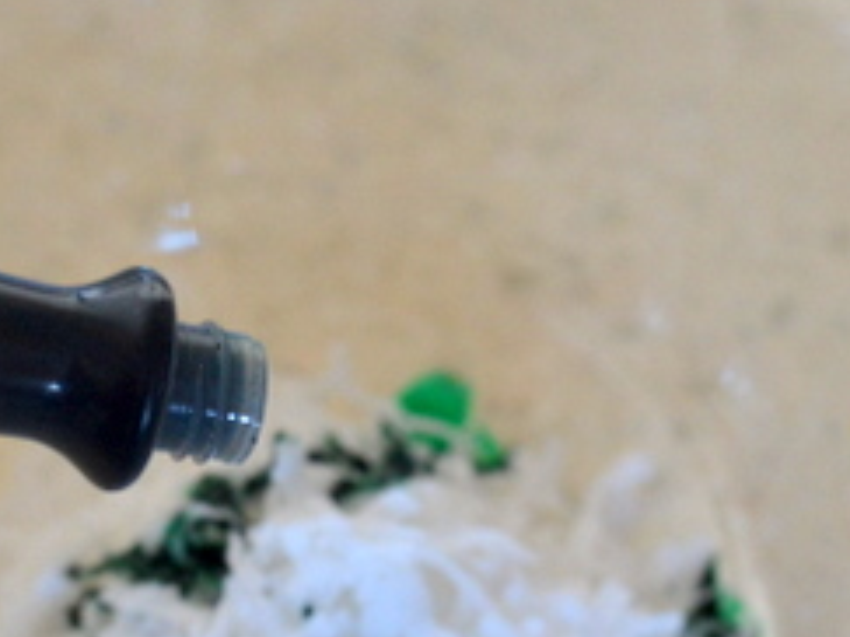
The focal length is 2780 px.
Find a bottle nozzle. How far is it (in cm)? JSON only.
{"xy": [215, 397], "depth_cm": 26.6}
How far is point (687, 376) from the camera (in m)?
0.354
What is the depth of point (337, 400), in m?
0.359
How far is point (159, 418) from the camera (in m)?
0.261
